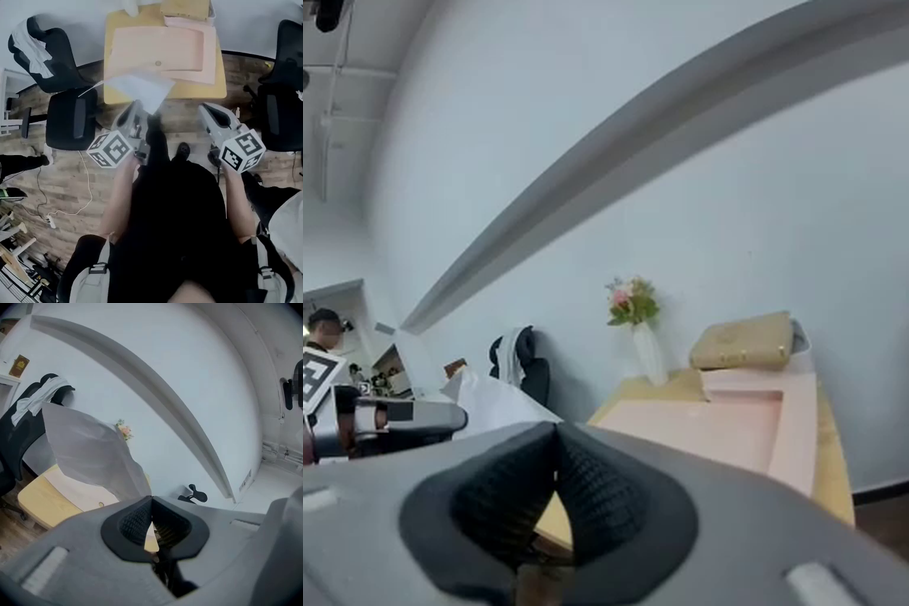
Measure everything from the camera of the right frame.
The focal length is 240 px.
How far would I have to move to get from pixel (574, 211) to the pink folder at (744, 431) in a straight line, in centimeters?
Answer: approximately 85 cm
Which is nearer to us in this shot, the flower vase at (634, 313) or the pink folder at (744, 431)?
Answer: the pink folder
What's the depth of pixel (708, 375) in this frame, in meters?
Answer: approximately 0.59 m
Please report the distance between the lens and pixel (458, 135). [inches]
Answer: approximately 35 in
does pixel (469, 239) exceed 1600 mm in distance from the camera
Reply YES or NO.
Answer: NO
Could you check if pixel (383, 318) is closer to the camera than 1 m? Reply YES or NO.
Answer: NO
